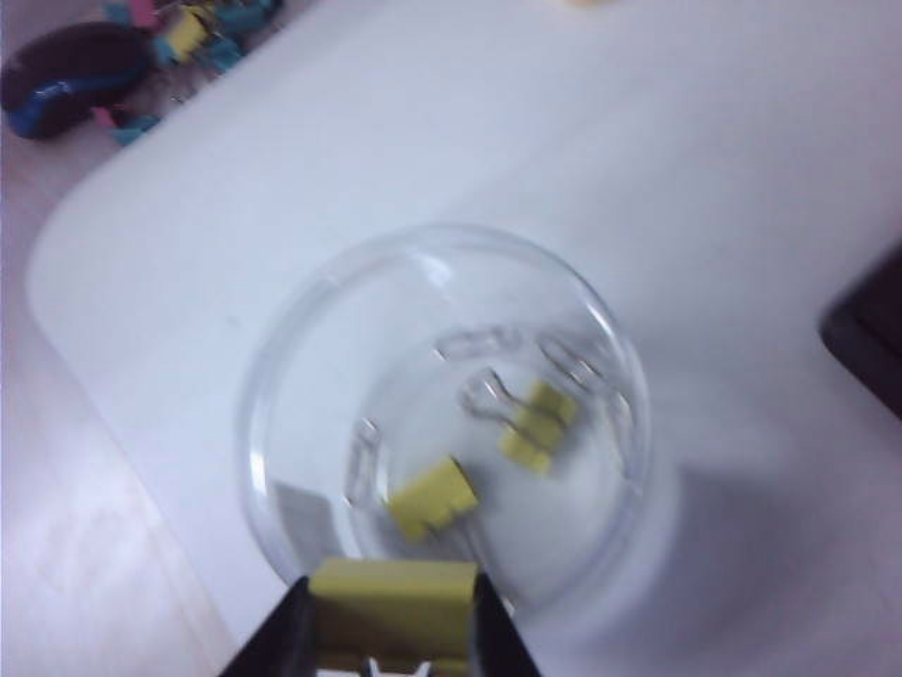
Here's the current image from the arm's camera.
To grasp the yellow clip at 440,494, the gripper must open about 17mm.
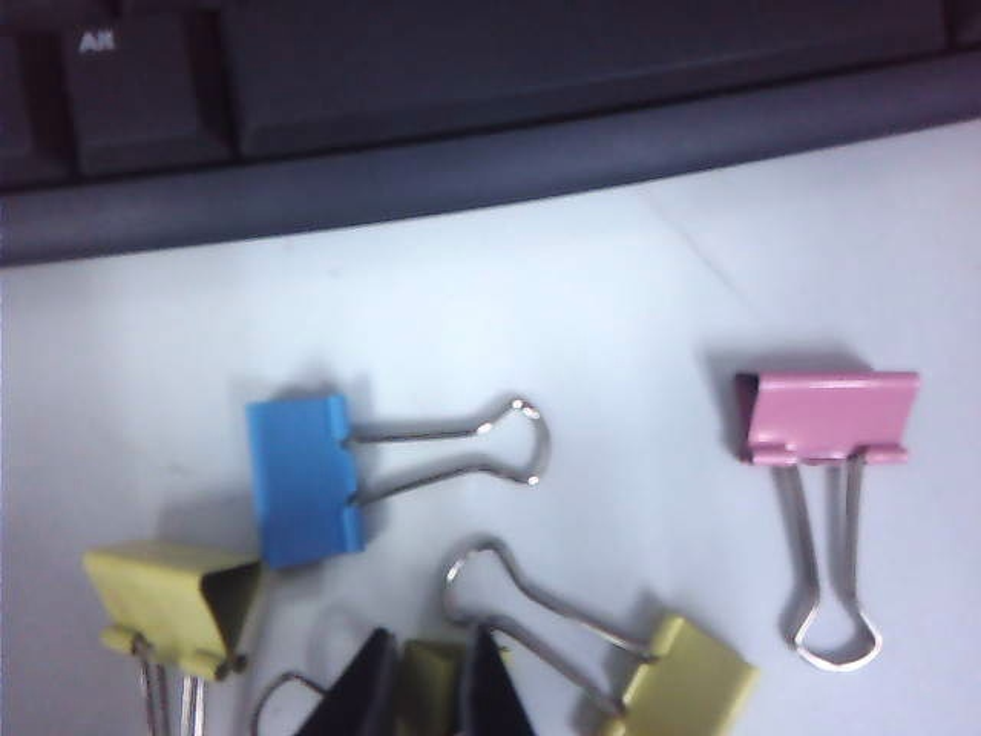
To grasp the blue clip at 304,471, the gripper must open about 15mm.
